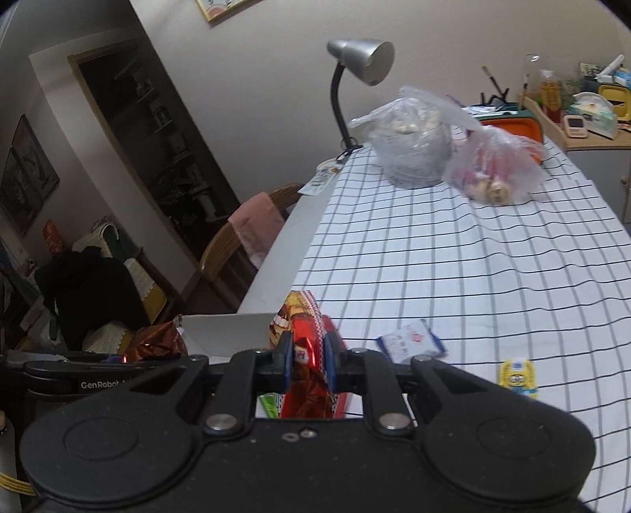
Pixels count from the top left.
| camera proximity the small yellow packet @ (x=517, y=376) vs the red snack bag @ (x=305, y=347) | The red snack bag. |
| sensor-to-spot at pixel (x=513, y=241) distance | 42 cm. |
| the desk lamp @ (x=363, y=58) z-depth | 57 cm. |
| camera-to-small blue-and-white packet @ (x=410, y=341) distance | 36 cm. |
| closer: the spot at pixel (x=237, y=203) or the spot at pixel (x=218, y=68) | The spot at pixel (x=218, y=68). |
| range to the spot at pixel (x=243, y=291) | 89 cm. |
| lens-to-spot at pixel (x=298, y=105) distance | 96 cm. |
